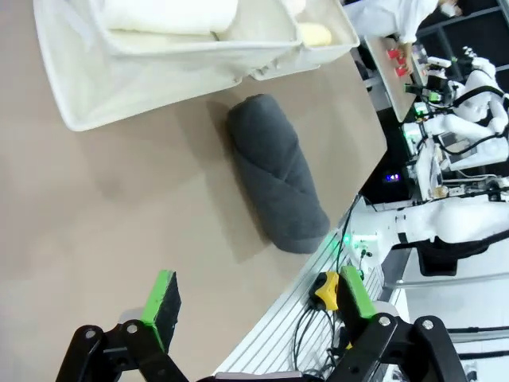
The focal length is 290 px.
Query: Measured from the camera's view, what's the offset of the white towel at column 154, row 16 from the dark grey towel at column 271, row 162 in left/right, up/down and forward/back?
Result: 5.6 inches left / 6.9 inches up / 2.9 inches back
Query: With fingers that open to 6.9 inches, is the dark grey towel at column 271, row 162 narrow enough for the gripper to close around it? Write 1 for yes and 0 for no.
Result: 1
